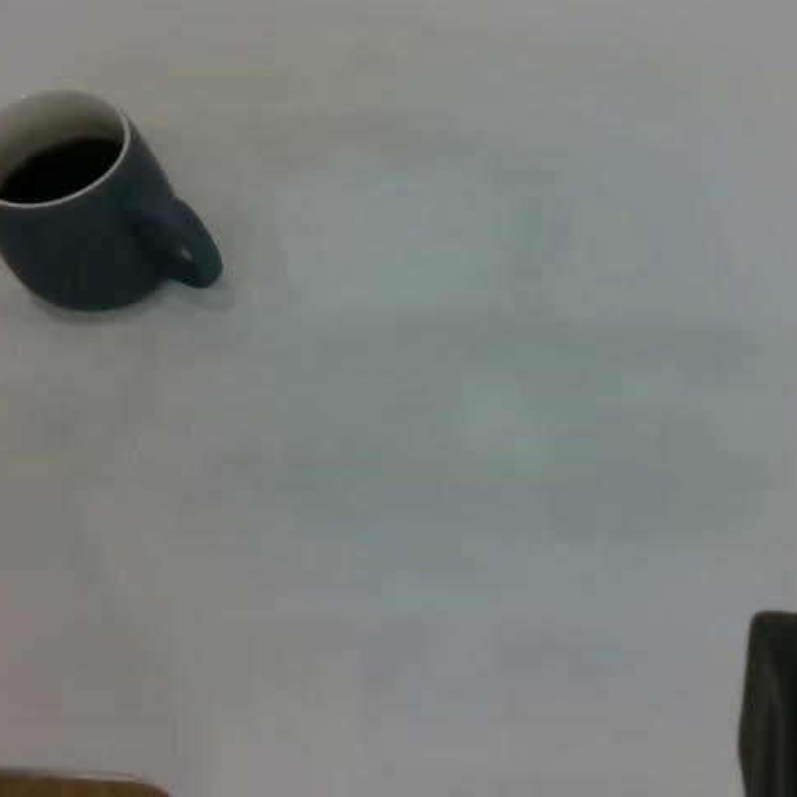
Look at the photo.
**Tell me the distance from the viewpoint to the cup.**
50.4 cm

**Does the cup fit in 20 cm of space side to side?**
Yes

